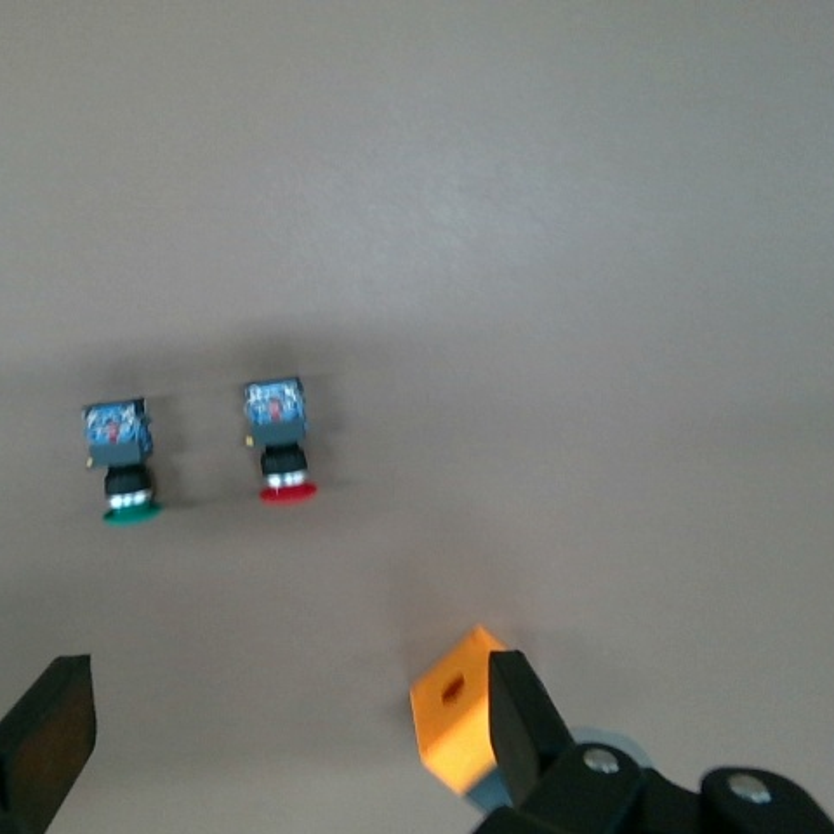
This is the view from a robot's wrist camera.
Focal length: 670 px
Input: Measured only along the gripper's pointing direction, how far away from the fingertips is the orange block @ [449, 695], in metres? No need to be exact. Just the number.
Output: 0.26
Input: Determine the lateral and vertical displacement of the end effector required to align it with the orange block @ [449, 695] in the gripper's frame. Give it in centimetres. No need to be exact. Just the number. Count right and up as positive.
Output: (+9, -15)
